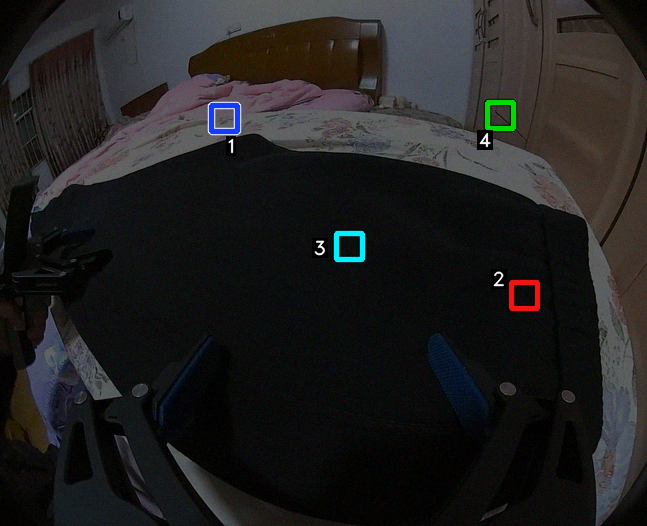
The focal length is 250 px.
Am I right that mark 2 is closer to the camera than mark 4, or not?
yes

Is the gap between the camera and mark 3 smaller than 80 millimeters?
no

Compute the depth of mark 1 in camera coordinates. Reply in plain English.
Seen from the camera, mark 1 lies at a depth of 541 millimeters.

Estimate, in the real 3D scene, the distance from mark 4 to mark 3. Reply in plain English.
The segment joining mark 4 and mark 3 has a length of 926 millimeters.

